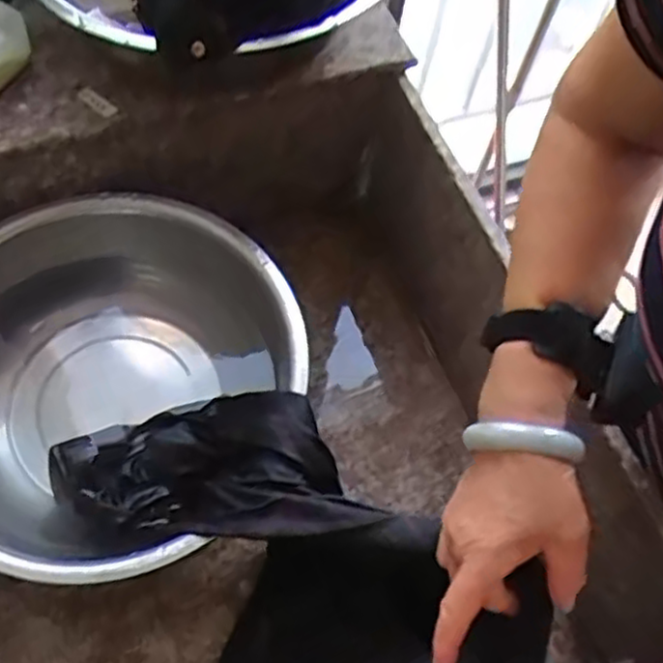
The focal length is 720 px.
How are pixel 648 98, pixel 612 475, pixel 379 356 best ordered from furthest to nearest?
pixel 379 356
pixel 612 475
pixel 648 98

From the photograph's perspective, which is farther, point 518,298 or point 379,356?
point 379,356

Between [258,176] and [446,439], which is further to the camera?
[258,176]

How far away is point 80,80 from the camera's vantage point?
695 millimetres

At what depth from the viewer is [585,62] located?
474 mm

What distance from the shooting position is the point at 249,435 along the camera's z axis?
1.985 ft

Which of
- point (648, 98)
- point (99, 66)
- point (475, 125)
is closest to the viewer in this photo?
point (648, 98)

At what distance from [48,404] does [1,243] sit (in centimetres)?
17.2

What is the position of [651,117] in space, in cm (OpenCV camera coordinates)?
(18.5, -12.4, 46.4)

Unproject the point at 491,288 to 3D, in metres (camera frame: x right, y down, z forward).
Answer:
(0.136, -0.036, 0.656)

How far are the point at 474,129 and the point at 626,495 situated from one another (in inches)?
49.94

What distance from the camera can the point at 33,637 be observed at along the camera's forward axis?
619 mm

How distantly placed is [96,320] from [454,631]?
0.484 meters

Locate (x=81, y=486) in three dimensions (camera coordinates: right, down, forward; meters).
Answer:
(-0.221, 0.137, 0.608)

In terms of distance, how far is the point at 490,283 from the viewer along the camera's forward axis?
0.657 meters

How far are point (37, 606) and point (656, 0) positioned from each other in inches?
25.38

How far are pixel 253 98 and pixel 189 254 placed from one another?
16.1 centimetres

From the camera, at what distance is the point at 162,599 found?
0.652m

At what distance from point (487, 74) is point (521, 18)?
17.8 cm

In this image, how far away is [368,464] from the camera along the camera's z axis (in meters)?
0.743

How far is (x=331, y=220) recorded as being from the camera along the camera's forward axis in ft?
2.855

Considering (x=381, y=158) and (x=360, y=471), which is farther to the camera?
(x=381, y=158)

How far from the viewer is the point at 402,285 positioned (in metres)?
0.851
